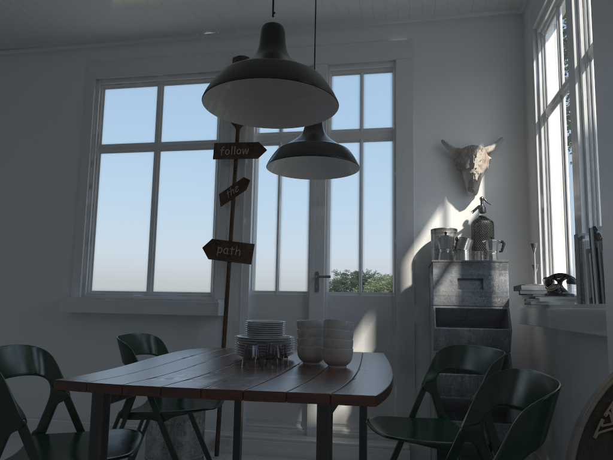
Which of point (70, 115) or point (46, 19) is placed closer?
point (46, 19)

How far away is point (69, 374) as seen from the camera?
15.7 feet

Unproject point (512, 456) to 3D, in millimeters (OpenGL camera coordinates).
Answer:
(529, -558, -1366)

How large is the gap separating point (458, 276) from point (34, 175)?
4041 millimetres

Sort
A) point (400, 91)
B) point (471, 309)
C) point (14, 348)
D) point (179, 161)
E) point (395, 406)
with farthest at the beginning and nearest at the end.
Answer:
point (179, 161) > point (400, 91) > point (395, 406) > point (471, 309) > point (14, 348)

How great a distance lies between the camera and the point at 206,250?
14.6ft

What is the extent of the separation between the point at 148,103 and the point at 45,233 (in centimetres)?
157

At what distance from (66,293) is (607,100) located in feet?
14.8

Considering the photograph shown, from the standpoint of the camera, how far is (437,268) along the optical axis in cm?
368

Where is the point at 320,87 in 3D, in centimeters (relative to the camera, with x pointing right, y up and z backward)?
(6, 66, -232)

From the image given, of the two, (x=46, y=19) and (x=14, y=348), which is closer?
(x=14, y=348)

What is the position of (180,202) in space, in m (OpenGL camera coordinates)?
(-1.15, 0.34, -4.86)

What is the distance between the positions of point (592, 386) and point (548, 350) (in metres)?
0.90

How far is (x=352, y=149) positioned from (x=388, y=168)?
35 centimetres

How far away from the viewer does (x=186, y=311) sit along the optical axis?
4.48 metres

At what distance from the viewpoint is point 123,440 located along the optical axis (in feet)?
7.76

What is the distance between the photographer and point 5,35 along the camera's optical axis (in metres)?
5.02

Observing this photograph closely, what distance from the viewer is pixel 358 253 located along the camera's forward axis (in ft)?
14.8

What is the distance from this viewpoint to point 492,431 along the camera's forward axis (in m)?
2.46

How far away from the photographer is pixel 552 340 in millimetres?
3581

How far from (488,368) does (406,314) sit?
1.55 m

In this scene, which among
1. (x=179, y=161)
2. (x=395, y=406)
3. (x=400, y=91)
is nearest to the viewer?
(x=395, y=406)
